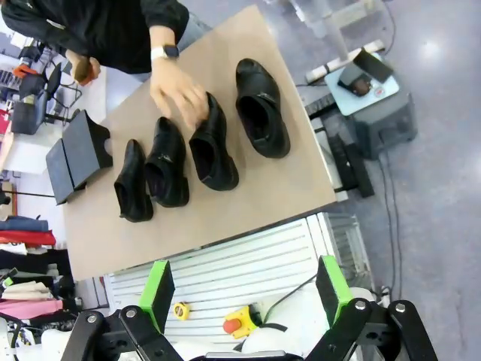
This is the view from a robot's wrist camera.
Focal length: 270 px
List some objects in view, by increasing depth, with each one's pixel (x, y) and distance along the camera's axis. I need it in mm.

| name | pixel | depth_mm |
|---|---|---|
| black smartwatch | [166, 51] | 568 |
| black shoe | [258, 102] | 579 |
| black shoe | [215, 168] | 582 |
| black shoe | [167, 184] | 661 |
| red emergency stop button | [230, 326] | 670 |
| black shoe | [134, 201] | 729 |
| yellow tape measure | [181, 310] | 854 |
| light blue tray | [348, 103] | 977 |
| folded pink clothing | [26, 310] | 1345 |
| folded red clothing | [29, 238] | 1535 |
| black office chair | [53, 83] | 2824 |
| black office chair | [31, 83] | 3033 |

